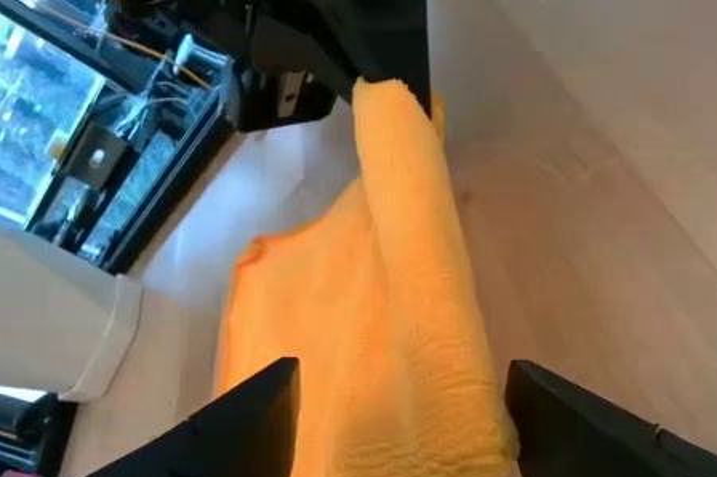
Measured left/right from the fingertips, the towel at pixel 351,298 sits 15 mm left.
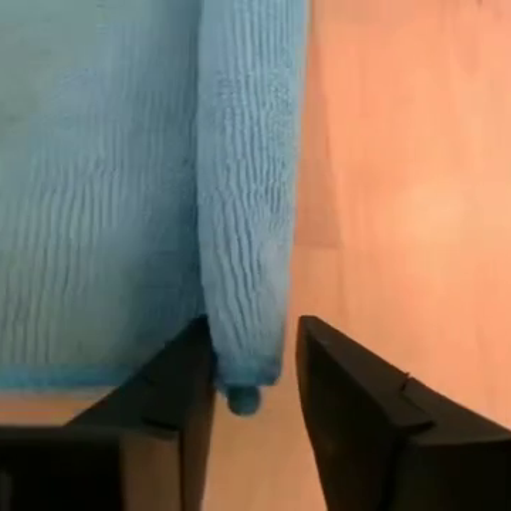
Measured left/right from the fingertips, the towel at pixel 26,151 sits 53 mm left.
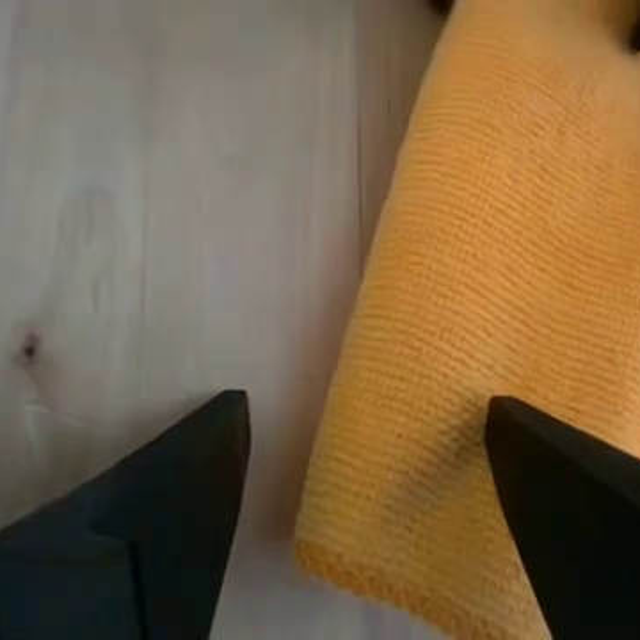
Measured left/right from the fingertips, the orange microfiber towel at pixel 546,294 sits 37 mm right.
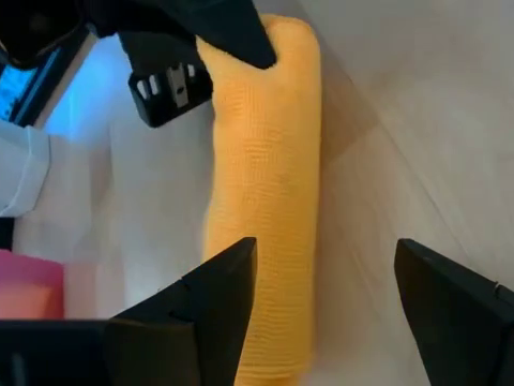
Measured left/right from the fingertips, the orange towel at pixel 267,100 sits 23 mm left.
